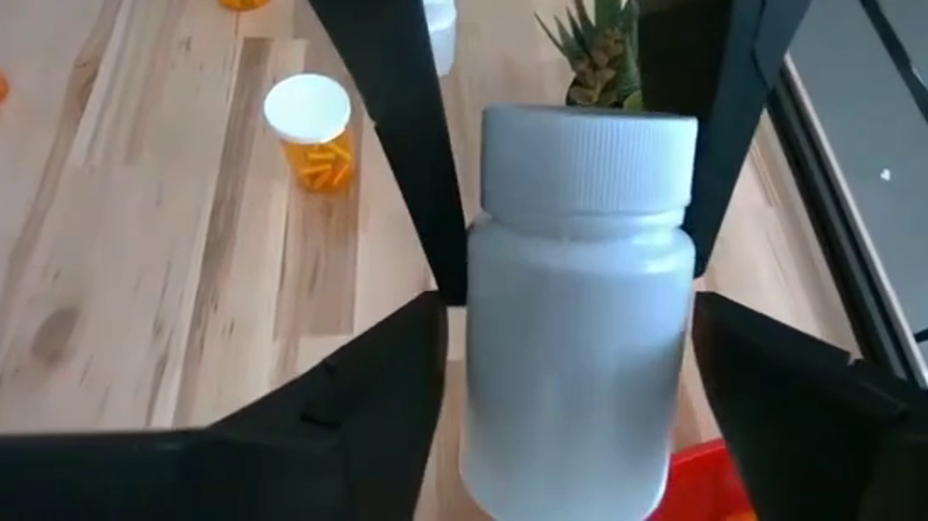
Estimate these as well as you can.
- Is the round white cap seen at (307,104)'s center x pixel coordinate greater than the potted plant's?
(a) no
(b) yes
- a
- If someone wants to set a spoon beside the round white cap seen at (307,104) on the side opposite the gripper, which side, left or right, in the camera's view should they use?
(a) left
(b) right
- a
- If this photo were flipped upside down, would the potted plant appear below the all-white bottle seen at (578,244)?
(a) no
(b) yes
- b
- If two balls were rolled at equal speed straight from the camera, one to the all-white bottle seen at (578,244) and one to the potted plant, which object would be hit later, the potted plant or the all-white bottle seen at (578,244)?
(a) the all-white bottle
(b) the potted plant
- b
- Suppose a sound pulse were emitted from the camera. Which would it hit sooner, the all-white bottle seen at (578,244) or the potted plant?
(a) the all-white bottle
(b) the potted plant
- a
